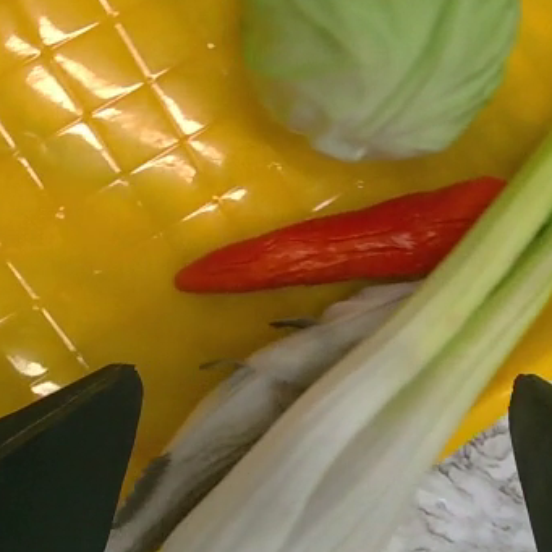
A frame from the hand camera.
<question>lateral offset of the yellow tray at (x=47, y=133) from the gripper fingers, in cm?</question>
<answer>Left: 10.7 cm</answer>
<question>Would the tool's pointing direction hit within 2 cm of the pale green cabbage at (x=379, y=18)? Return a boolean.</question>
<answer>False</answer>
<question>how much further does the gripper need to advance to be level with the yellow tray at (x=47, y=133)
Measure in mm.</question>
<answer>About 124 mm</answer>
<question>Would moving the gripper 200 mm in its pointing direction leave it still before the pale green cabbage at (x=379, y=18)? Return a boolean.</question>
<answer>False</answer>
